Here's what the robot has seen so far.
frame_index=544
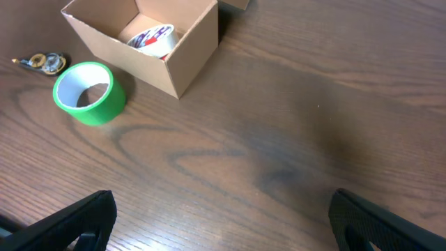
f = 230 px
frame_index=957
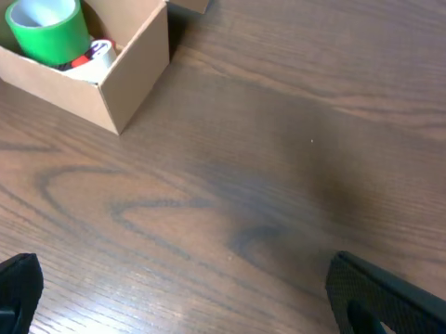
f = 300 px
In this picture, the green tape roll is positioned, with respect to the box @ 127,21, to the left.
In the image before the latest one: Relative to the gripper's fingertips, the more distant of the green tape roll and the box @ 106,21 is the box.
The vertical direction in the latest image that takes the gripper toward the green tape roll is up.
